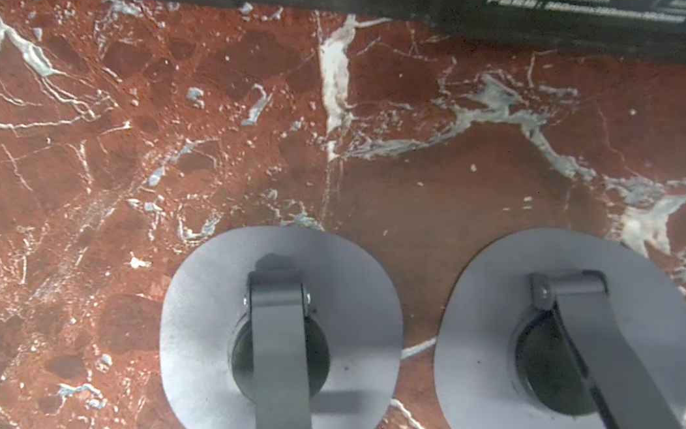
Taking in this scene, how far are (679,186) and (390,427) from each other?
0.420 ft

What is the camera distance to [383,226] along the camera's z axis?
0.17 m

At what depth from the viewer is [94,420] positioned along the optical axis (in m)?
0.16

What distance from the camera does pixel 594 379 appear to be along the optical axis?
129 millimetres

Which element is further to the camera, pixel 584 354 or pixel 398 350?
pixel 398 350

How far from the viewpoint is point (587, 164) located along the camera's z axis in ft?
0.56

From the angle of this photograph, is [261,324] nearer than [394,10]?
Yes

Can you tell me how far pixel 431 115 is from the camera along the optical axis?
174mm

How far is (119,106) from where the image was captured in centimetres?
17.4

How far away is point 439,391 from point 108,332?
129 millimetres

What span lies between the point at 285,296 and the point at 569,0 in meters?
0.12

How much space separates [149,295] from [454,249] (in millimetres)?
118

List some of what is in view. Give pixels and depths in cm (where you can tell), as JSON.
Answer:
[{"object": "hinge", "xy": [278, 279]}, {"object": "stand", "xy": [281, 387], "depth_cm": 11.6}]

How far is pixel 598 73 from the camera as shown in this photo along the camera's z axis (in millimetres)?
176

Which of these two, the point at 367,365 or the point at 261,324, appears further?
the point at 367,365

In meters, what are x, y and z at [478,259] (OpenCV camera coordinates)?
(0.047, 0.016, 0.165)

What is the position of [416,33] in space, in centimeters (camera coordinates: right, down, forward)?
(2.6, -6.3, 17.9)

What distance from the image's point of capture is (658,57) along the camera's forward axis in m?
0.16
